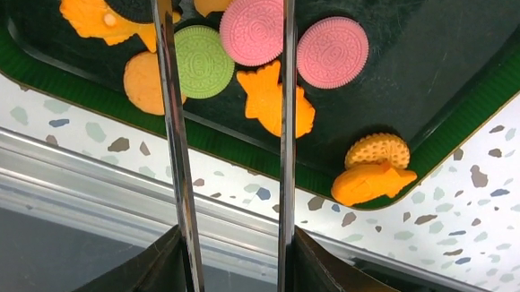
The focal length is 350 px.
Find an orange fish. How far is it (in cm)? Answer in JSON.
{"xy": [363, 183], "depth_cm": 25.9}
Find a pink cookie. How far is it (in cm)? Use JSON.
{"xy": [333, 47], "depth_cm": 21.3}
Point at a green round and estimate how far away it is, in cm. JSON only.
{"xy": [206, 68], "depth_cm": 21.8}
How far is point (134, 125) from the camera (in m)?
0.238
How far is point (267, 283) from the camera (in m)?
0.405
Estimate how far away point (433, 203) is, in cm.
32.4
